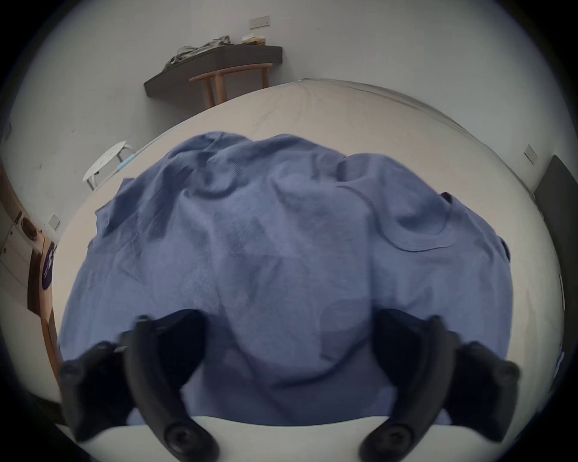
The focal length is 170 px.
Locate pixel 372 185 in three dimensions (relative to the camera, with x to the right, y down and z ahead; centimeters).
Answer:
(9.2, -5.1, 17.0)

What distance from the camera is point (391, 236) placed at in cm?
15.3

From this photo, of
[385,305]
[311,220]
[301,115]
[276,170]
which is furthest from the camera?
[301,115]

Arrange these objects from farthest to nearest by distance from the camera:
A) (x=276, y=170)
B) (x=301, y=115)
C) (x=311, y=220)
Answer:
1. (x=301, y=115)
2. (x=276, y=170)
3. (x=311, y=220)

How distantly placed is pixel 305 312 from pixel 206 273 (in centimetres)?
9.7

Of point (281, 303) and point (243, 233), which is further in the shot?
point (243, 233)

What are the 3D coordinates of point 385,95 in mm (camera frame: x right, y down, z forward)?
(506, -719, 614)

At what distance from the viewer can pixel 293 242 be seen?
0.154 meters

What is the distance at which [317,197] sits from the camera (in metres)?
0.170

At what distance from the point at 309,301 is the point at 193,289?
10.7cm

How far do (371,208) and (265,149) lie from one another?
16.1 cm

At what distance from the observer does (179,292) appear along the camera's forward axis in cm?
14.0

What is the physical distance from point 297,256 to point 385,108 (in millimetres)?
636

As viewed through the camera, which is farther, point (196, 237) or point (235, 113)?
point (235, 113)

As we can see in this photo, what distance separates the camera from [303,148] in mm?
229

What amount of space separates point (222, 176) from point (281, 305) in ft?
0.570

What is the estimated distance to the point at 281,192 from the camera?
182mm

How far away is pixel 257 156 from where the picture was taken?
219mm

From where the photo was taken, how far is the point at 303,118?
30.9cm

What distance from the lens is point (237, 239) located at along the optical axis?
0.159 meters

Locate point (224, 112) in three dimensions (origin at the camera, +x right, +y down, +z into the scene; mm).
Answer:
(-176, -324, 368)

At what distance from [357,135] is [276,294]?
0.980ft

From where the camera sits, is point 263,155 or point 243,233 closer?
point 243,233
